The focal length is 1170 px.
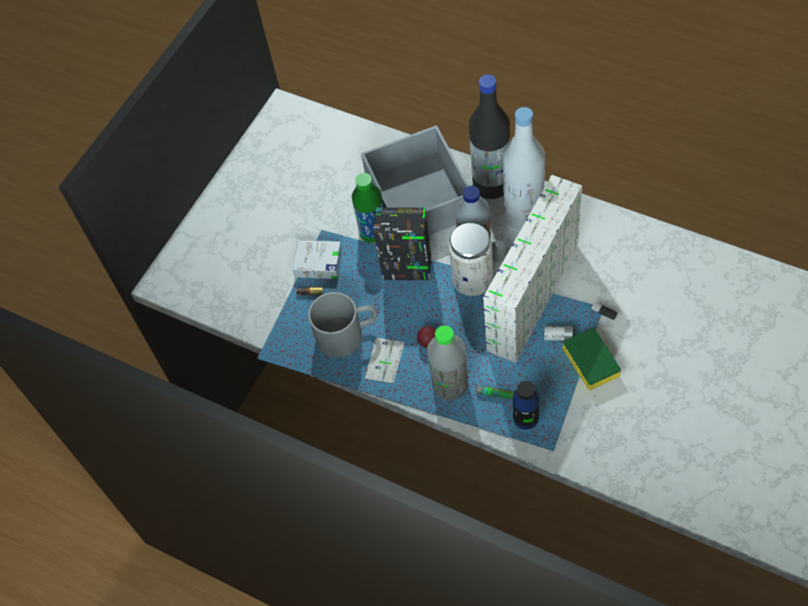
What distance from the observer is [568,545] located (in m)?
2.666

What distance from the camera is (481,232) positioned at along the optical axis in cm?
209.0

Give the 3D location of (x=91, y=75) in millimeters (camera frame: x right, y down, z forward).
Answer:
(-952, -693, 3556)

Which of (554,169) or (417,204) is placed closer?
(417,204)

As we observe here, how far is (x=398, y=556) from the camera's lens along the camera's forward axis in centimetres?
178.7

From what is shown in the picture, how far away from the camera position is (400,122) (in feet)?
11.001

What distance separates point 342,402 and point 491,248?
0.927 meters

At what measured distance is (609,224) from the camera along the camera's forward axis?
224.4cm

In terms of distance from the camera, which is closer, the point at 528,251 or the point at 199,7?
the point at 528,251

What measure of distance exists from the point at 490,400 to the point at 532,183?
15.82 inches

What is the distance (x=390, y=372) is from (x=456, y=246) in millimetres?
259

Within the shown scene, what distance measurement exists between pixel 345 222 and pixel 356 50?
1353 millimetres

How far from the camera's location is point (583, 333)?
2093mm

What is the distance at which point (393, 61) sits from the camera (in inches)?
136.89

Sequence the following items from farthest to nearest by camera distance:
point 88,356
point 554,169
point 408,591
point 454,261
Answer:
1. point 554,169
2. point 454,261
3. point 408,591
4. point 88,356

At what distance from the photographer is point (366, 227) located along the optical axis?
7.313 ft

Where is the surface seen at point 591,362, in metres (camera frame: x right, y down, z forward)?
(0.331, 0.105, 2.062)
